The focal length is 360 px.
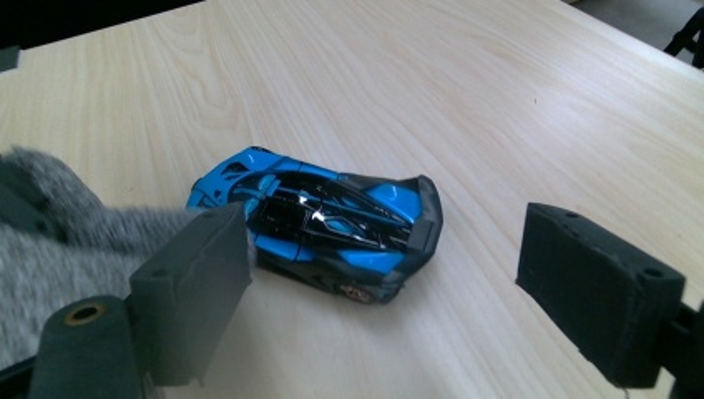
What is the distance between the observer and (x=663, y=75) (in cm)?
27.9

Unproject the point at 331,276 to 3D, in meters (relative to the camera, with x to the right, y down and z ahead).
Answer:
(-0.010, 0.038, 0.177)

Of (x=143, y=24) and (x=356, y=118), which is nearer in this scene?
(x=356, y=118)

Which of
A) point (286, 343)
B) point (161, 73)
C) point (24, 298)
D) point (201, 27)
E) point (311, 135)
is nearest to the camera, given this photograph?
point (24, 298)

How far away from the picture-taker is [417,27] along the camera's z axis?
0.346 m

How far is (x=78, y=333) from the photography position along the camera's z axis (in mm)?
56

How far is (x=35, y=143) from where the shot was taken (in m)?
0.288

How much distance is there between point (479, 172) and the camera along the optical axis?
0.774ft

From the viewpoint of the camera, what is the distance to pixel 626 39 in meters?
0.310

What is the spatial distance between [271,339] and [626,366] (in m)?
0.152

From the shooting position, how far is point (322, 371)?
0.171 metres

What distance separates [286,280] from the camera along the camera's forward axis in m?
0.200

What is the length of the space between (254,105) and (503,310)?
234 millimetres

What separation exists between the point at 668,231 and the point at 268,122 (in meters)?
0.267

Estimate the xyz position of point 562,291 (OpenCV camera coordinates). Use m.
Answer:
(0.048, 0.021, 0.082)

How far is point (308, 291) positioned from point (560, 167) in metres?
0.178

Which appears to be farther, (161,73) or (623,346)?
(161,73)

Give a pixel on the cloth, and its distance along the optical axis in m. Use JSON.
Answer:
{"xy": [57, 250], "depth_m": 0.124}
